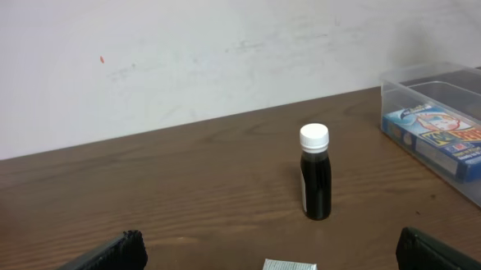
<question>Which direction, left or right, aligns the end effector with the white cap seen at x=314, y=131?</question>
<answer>Right for the white cap seen at x=314, y=131.</answer>
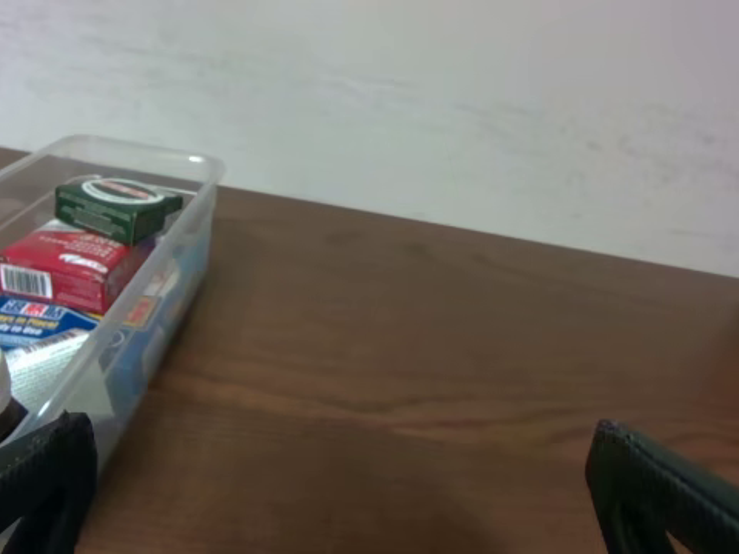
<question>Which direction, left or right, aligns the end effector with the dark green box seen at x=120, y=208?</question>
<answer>Left for the dark green box seen at x=120, y=208.</answer>
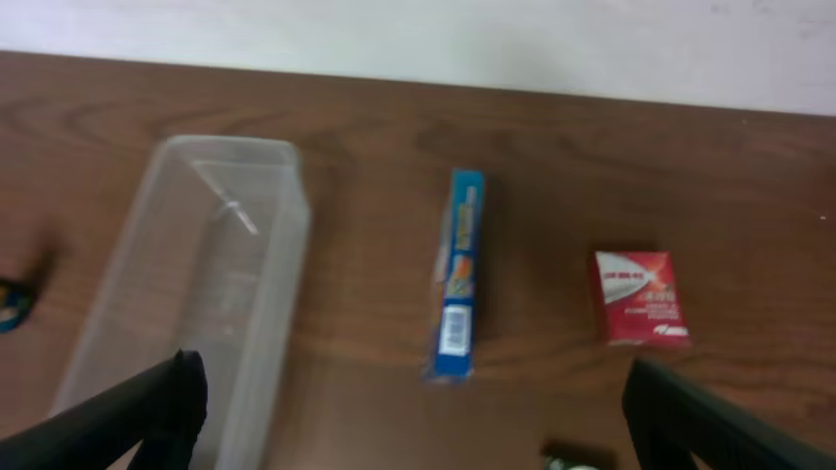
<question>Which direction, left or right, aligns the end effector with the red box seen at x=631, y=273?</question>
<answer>Right for the red box seen at x=631, y=273.</answer>
